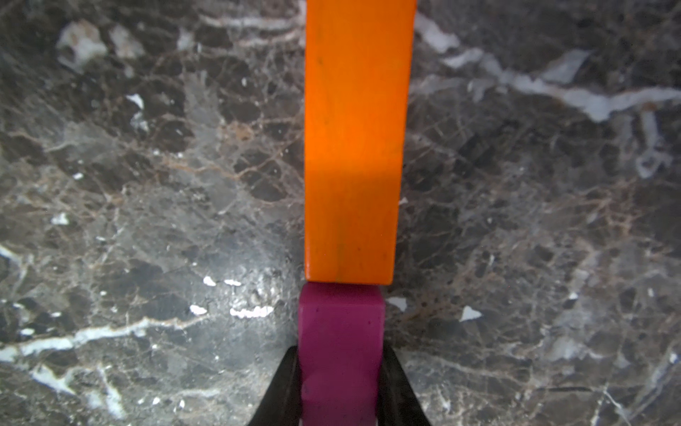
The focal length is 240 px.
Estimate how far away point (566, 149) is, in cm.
8.0
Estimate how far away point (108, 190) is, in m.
0.088
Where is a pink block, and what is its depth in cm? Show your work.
Location: (341, 311)
Endpoints: (298, 354), (381, 354)
Apparent size = 381 - 298 = 83 px
Actual size ~ 2.8 cm
Depth = focal length * actual size / apparent size = 240 * 2.8 / 83 = 8.1 cm
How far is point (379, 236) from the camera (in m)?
0.074
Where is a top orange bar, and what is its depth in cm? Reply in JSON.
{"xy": [360, 33], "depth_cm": 6.3}
